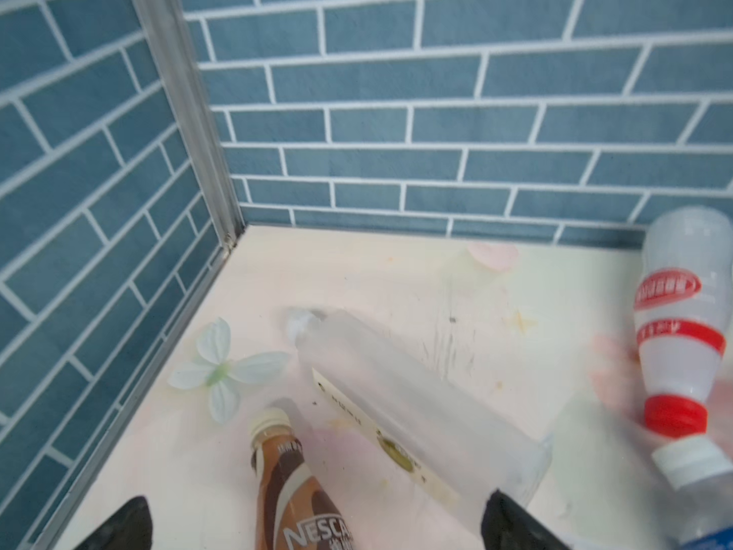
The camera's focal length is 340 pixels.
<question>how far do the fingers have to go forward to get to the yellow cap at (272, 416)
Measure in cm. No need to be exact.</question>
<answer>Roughly 14 cm ahead of the tips.</answer>
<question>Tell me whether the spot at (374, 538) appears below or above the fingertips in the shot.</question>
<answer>The spot at (374, 538) appears below the fingertips in the shot.</answer>
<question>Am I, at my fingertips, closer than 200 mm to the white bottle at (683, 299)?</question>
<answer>No</answer>
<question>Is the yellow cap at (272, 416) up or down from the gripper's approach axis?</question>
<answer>Move the gripper down.</answer>
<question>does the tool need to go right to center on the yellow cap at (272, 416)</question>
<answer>No</answer>
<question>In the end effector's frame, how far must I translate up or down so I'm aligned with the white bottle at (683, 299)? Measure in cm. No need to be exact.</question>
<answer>Go 3 cm down.</answer>
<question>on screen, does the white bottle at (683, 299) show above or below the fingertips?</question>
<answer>The white bottle at (683, 299) appears above the fingertips in the 2D image.</answer>
